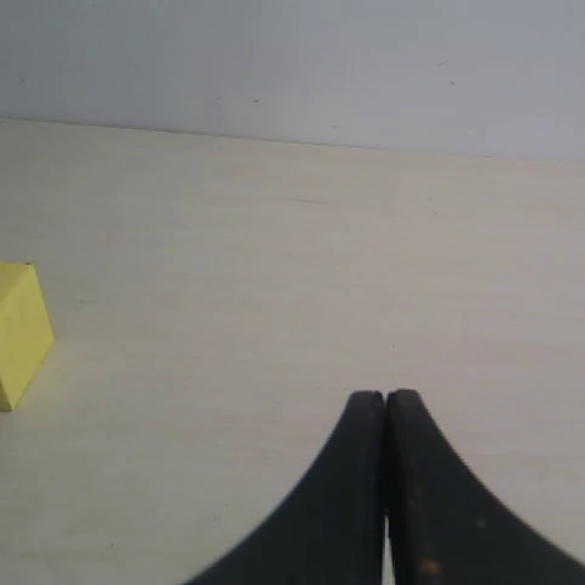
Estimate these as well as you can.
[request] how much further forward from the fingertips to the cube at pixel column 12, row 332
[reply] 18.0 cm
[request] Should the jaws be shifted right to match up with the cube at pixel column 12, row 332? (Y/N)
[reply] N
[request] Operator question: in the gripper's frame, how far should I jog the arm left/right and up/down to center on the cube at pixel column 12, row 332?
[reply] left 18.6 cm / down 6.5 cm
